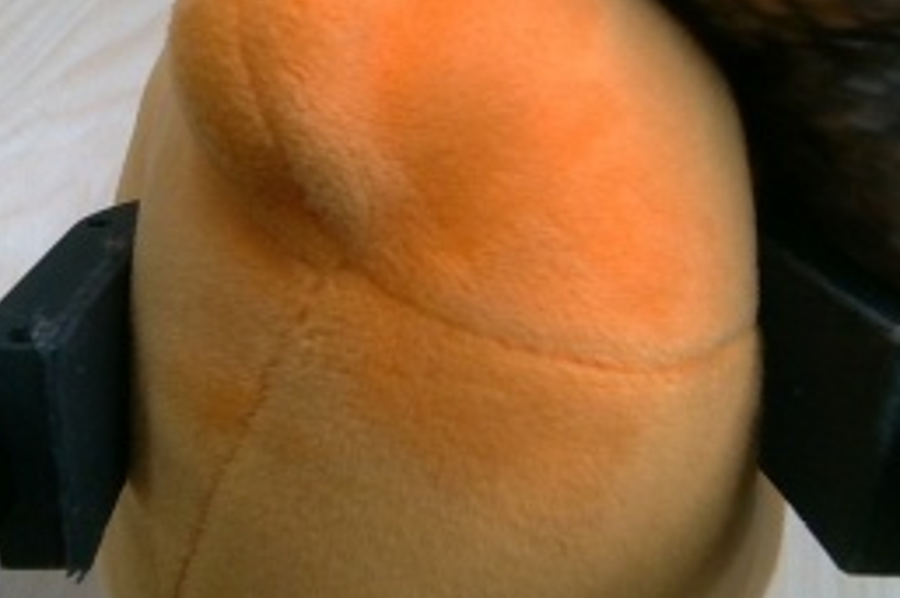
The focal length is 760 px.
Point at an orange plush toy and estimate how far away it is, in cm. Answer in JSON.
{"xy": [446, 281], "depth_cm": 6.3}
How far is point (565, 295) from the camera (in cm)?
6.2
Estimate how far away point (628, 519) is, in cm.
6.3
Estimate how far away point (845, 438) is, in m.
0.070
